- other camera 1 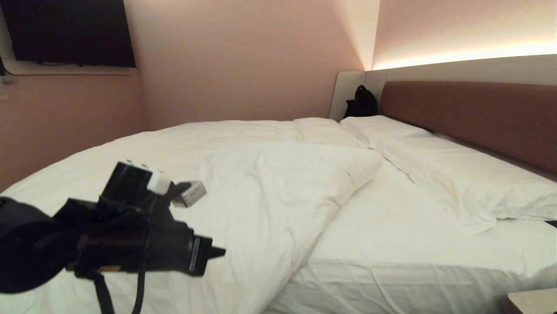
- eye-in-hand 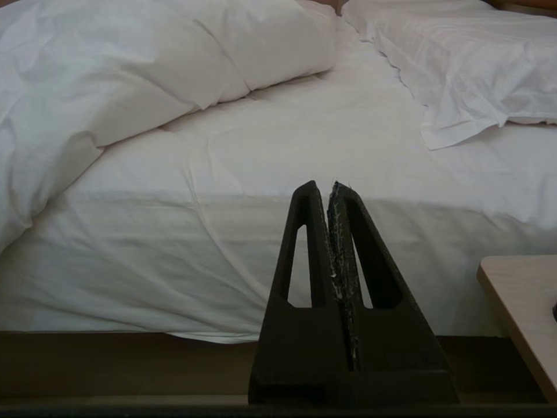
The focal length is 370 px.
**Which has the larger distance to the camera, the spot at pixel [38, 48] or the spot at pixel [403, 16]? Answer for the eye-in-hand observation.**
Seen from the camera, of the spot at pixel [38, 48] and the spot at pixel [403, 16] the further one is the spot at pixel [403, 16].

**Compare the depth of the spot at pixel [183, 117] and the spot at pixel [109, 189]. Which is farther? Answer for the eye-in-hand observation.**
Looking at the spot at pixel [183, 117] and the spot at pixel [109, 189], the one further back is the spot at pixel [183, 117].

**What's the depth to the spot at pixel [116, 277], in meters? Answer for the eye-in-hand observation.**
Looking through the camera, the spot at pixel [116, 277] is about 0.513 m away.

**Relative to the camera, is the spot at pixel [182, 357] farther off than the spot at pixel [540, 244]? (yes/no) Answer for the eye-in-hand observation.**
Yes

